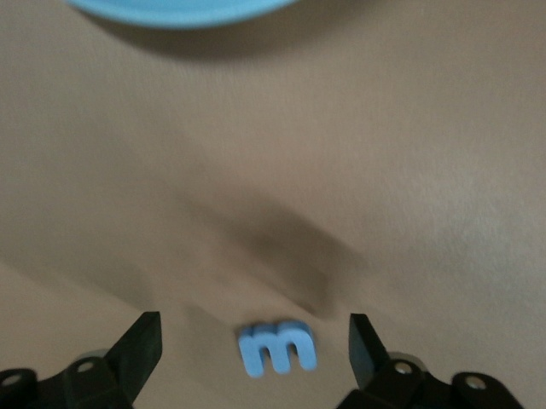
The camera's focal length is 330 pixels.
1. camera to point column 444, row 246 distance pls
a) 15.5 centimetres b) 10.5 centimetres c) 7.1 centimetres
a) 15.5 centimetres
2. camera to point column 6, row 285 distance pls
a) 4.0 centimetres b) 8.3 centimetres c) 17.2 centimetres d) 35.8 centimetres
c) 17.2 centimetres
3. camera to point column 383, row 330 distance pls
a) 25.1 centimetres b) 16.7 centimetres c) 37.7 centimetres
b) 16.7 centimetres
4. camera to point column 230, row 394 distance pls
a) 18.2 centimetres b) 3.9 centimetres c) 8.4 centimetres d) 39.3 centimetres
a) 18.2 centimetres
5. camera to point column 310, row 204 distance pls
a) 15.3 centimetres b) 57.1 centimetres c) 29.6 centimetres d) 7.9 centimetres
a) 15.3 centimetres
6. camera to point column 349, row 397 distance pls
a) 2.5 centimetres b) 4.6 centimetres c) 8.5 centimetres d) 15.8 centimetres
c) 8.5 centimetres
